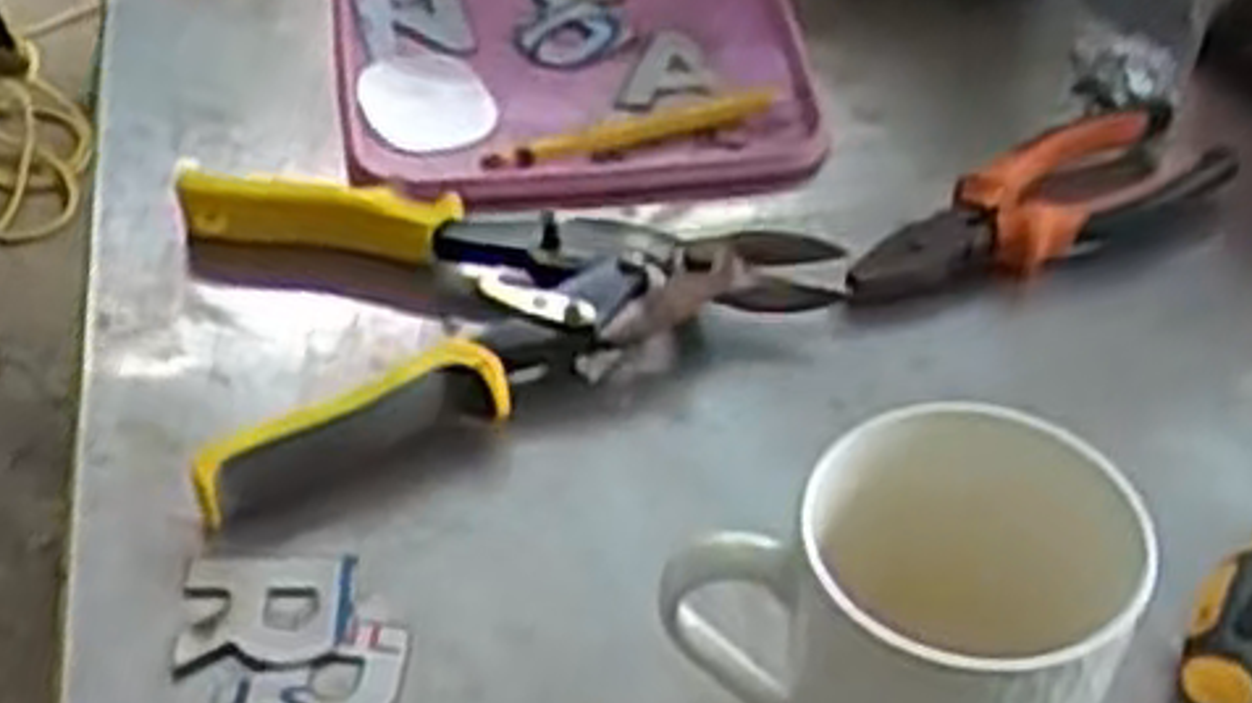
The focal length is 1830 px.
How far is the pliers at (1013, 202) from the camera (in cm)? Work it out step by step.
Opposite edges: (877, 301), (1224, 146)
True size parallel to the image plane ≈ 13.9 cm
Size in the image = √((1224 - 877)² + (301 - 146)²) = 380 px
Distance = focal length · true size / size in the image = 1830 · 13.9 / 380 = 66.9 cm
